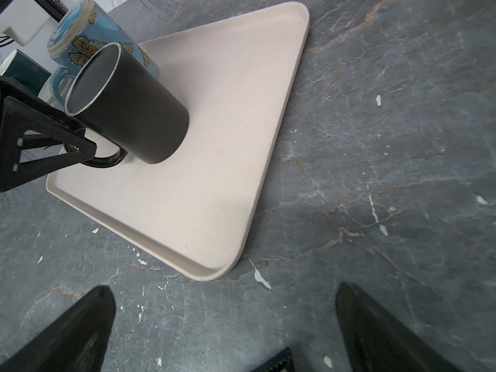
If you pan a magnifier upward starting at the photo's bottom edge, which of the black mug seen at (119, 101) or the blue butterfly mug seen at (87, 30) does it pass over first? The black mug
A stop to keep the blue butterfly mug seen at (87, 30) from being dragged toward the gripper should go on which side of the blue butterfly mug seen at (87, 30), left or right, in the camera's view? Right
